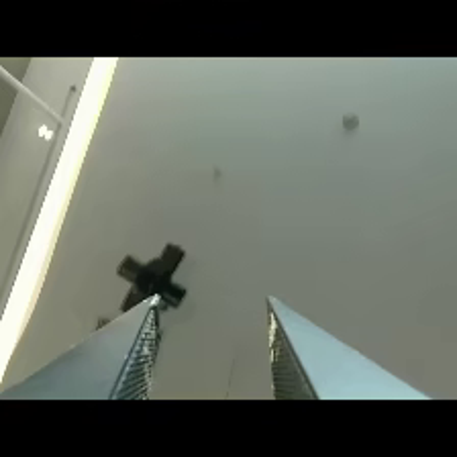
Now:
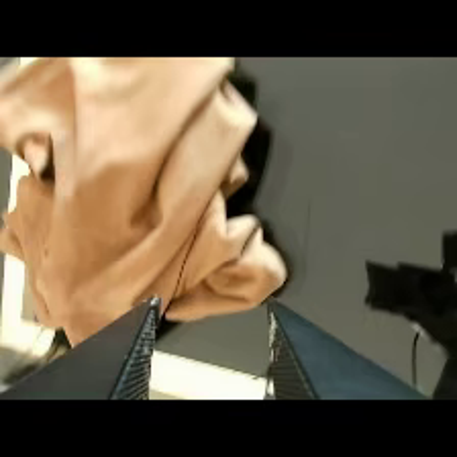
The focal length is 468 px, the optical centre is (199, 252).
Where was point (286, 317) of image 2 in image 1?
on the gripper
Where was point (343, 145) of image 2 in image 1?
[371, 249]
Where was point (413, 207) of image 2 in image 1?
[426, 298]
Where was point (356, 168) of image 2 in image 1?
[381, 266]
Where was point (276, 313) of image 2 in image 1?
on the gripper
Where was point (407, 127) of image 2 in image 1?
[421, 241]
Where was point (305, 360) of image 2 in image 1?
on the gripper
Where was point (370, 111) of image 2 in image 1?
[393, 226]
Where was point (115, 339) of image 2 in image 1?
on the gripper
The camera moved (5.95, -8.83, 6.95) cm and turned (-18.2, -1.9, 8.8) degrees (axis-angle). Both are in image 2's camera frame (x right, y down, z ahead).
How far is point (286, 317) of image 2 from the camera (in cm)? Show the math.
Match in image 1: it moves with the camera, so can't triangulate
Estimated depth ≈ 14.6 cm
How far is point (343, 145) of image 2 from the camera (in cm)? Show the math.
Match in image 1: (371, 249)
Lens distortion: small
Without the rotation = (371, 249) rotated by (18.2, 1.9, -8.8) degrees = (386, 64)
Parallax in y = 64 − 145 = -81 px
Pixels from centre = 64 − 252 = -188 px
Depth = (focal length × move down − pixels from centre × move ahead) / parallax = (468 × (-8.83) − (-188) × 6.95) / (-81) = (-4132.44 − (-1306.6)) / (-81) = -2825.84 / (-81) = 34.9 cm
